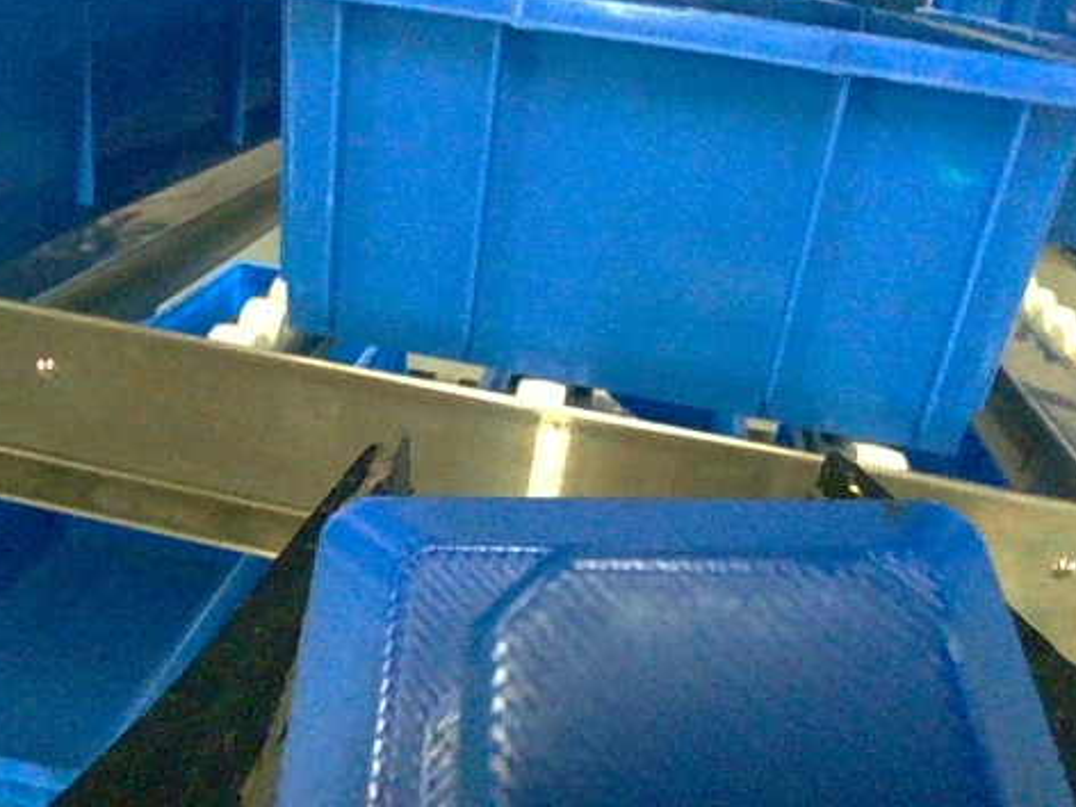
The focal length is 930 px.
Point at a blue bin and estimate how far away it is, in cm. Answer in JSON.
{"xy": [776, 144], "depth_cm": 36.0}
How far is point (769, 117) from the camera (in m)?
0.356
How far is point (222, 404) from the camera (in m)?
0.371
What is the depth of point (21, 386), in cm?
38.7
